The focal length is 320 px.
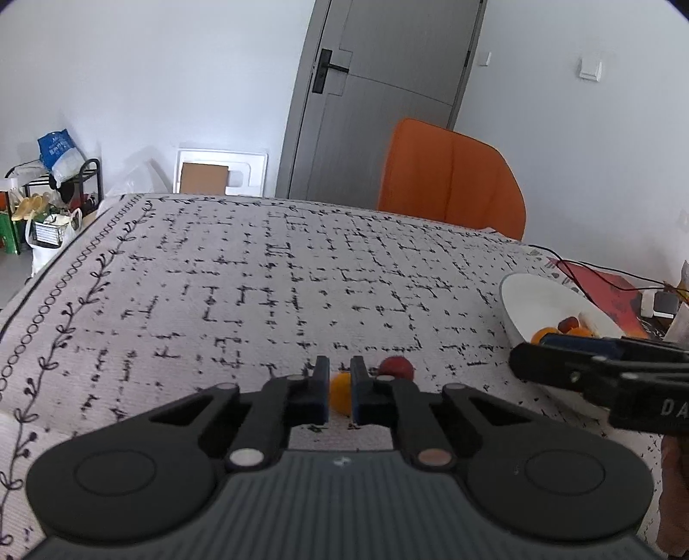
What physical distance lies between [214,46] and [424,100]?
109.4cm

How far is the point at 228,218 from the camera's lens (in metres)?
0.344

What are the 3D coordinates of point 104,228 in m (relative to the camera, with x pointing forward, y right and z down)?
(0.271, -0.255, -0.063)

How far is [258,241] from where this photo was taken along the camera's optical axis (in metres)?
0.315

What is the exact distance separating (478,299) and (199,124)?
1526mm

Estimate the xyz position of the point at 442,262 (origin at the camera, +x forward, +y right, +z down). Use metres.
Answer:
(0.367, 0.120, -0.030)

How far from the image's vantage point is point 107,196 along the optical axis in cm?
114.8

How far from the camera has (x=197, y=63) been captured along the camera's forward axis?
112.1 centimetres

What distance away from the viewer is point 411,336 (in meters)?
0.239

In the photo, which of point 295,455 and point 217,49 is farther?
point 217,49

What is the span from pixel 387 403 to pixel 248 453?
0.049 meters

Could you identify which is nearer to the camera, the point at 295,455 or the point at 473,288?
the point at 295,455

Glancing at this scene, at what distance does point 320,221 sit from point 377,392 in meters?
0.314

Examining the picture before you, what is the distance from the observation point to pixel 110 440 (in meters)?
0.054

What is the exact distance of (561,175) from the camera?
0.902 m

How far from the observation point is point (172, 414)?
0.074m

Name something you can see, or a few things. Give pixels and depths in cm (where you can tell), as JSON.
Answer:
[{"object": "grey door", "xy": [379, 86], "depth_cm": 136.2}, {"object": "small orange fruit", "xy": [340, 392], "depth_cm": 16.9}, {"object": "orange chair", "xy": [452, 177], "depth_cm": 75.4}, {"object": "rack", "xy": [48, 194]}, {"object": "plate", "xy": [543, 302], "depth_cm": 30.7}, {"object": "small red fruit", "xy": [395, 367]}]

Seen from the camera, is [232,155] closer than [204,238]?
No
